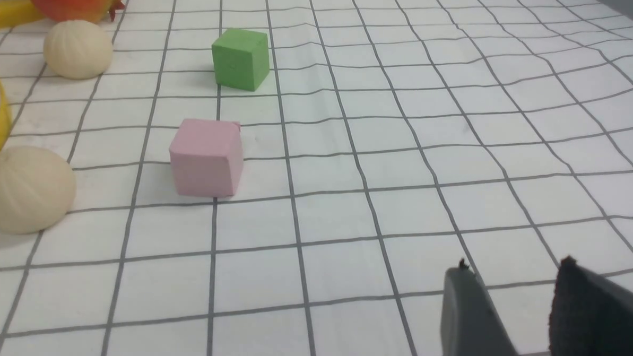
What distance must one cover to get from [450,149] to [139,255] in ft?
0.804

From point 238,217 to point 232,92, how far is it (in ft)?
0.525

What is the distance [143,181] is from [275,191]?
9.4 centimetres

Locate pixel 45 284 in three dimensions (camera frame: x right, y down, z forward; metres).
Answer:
(-0.155, 0.061, 0.278)

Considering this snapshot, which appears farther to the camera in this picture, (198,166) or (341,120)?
(341,120)

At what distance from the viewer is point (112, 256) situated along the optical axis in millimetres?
295

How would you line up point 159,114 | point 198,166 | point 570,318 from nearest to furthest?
1. point 570,318
2. point 198,166
3. point 159,114

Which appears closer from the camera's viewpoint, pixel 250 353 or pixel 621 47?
pixel 250 353

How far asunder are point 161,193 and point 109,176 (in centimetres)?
4.4

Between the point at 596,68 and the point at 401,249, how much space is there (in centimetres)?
33.7

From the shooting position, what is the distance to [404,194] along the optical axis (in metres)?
0.344

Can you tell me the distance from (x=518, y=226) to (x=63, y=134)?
13.66 inches

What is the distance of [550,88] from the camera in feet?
1.516

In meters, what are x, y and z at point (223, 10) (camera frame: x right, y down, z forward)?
(-0.108, -0.194, 0.567)

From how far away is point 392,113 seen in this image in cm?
42.4

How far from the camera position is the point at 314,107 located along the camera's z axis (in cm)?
42.8

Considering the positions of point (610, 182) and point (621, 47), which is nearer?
point (610, 182)

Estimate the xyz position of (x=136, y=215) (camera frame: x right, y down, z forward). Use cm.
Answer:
(-11.9, 2.5, 32.2)

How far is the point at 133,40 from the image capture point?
508 millimetres

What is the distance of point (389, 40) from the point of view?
53.0 centimetres

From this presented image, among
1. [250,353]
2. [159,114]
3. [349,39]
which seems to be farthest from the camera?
[349,39]

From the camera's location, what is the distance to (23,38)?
1.637 feet

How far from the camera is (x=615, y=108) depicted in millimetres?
437
